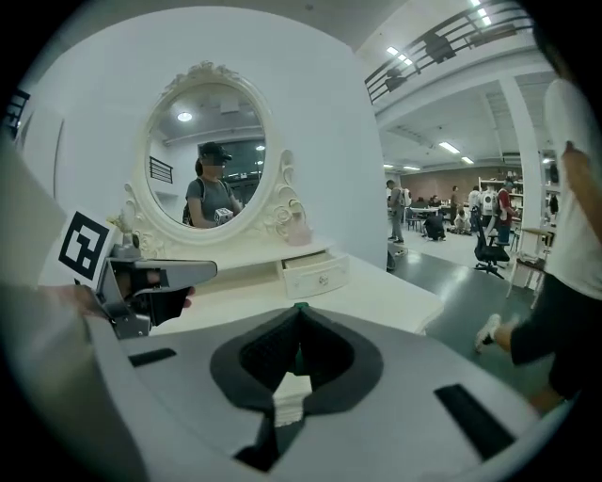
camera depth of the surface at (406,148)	279.2 cm
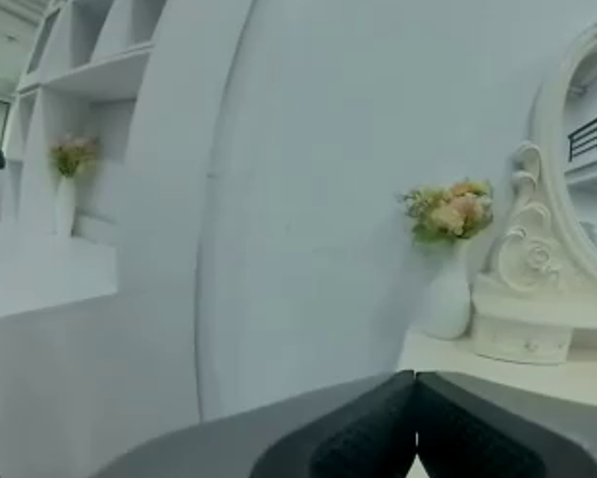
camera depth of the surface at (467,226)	45.0 cm
